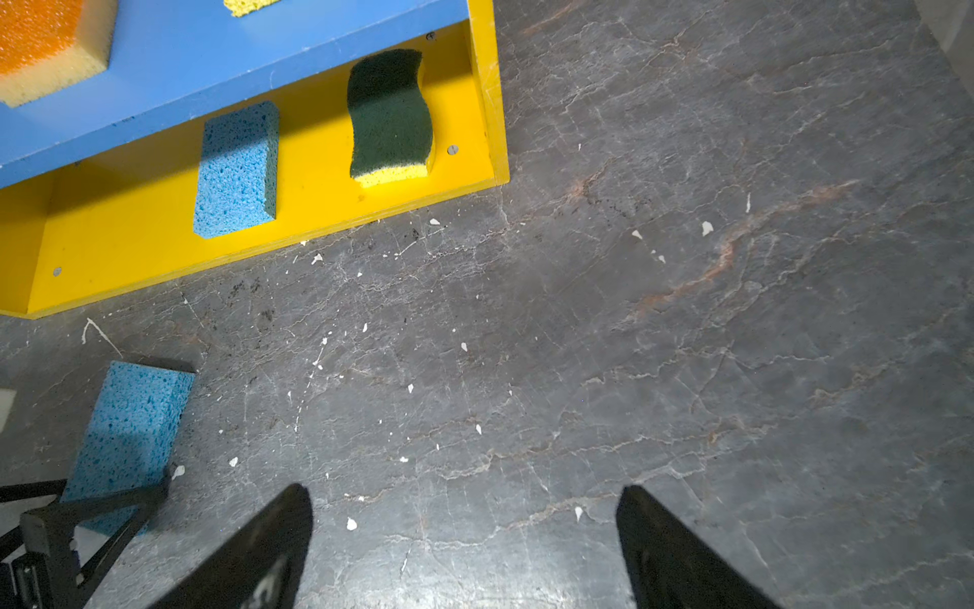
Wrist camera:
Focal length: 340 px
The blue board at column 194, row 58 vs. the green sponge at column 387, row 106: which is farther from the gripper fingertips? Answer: green sponge
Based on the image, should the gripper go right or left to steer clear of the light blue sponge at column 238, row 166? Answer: right
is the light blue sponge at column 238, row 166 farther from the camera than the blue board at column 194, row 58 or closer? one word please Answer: farther
